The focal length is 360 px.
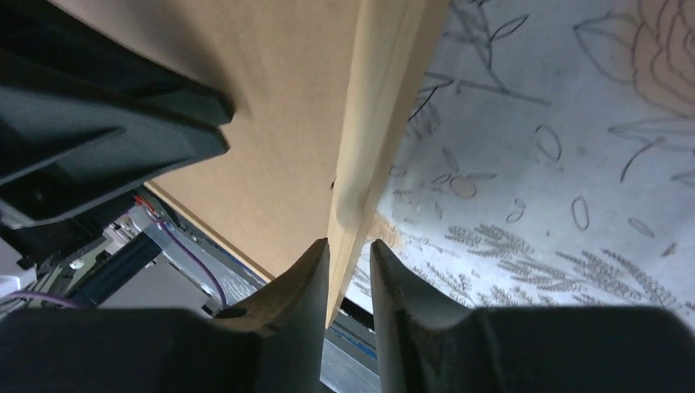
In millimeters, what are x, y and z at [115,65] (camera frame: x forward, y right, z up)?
(134, -90, 52)

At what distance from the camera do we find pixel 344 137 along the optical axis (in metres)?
0.12

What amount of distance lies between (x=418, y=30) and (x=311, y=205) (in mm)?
115

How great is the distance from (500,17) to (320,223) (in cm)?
13.5

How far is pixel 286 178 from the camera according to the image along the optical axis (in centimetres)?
17.8

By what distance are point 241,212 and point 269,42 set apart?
15.9 cm

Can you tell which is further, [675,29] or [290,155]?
[290,155]

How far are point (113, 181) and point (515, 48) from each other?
151 mm

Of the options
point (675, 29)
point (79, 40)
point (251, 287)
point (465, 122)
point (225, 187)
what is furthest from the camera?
point (251, 287)

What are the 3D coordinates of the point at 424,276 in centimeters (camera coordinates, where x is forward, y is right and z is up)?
(17.6, 3.7, -3.8)

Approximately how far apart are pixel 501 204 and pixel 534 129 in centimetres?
3.1

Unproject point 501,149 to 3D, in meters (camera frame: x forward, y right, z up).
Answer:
(0.100, 0.043, 0.014)

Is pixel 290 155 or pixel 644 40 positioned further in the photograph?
pixel 290 155

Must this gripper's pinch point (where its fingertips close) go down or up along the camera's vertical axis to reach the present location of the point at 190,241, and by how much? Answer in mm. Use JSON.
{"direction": "down", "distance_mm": 41}

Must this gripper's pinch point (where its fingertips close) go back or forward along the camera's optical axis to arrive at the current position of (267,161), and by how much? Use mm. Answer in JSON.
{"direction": "forward", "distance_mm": 29}

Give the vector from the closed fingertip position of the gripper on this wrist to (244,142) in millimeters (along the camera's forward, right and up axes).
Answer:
(31, -53, 48)

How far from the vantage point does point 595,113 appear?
78mm

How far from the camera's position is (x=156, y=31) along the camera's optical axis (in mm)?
158

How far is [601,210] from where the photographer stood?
0.309 feet

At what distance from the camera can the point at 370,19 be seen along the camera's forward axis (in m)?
0.08

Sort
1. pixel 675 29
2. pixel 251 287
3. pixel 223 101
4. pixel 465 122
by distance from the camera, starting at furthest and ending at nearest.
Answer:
1. pixel 251 287
2. pixel 223 101
3. pixel 465 122
4. pixel 675 29

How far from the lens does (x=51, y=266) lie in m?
0.40

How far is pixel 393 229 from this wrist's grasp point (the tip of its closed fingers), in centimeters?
2.6

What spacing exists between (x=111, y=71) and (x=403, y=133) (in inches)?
4.54

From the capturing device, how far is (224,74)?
0.15 m

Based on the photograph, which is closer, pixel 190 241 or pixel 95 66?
pixel 95 66

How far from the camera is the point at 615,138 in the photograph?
79 millimetres
